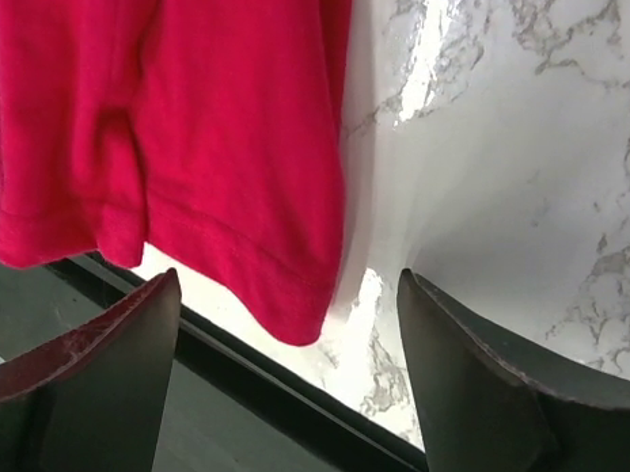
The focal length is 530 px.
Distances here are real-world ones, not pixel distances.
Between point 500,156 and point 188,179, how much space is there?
4.00 inches

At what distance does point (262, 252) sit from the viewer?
0.166 metres

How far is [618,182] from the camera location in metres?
0.113

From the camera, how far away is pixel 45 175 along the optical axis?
18.3 cm

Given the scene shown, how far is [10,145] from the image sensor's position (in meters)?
0.174

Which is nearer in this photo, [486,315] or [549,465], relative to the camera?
[549,465]

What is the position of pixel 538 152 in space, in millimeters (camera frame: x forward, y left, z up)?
(119, -50, 19)

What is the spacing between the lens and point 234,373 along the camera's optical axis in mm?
231

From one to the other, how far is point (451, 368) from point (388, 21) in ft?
0.260

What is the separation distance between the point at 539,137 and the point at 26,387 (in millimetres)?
109

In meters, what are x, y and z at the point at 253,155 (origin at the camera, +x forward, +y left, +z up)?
(0.156, 0.018, 0.024)

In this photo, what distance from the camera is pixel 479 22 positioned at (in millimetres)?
114

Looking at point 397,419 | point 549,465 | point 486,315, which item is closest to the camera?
point 549,465

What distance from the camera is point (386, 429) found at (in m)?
0.186

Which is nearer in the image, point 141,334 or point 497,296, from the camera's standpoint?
point 141,334

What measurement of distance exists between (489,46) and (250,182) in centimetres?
7.8

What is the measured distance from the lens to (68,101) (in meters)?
0.175

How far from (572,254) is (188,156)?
11.7 cm

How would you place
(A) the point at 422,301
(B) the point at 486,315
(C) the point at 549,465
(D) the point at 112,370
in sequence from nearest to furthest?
(C) the point at 549,465
(D) the point at 112,370
(A) the point at 422,301
(B) the point at 486,315

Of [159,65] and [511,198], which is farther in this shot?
[159,65]

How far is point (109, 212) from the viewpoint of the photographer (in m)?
0.194

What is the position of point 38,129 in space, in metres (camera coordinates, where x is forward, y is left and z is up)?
(0.174, 0.094, 0.036)

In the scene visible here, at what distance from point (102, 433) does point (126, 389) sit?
0.52 inches
